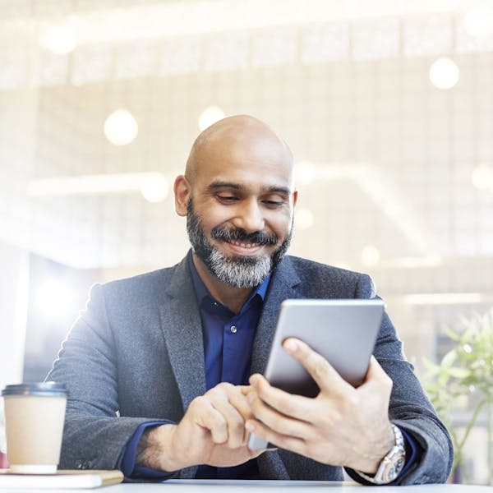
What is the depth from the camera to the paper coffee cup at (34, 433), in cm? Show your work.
Edge pixels: (34, 383), (34, 473)
Physical size across the view ~ 9.9 cm
Size in the image = 473 - 383 = 90 px
Focal length ~ 810 px
Distance = focal length * physical size / size in the image = 810 * 9.9 / 90 = 89.1 cm
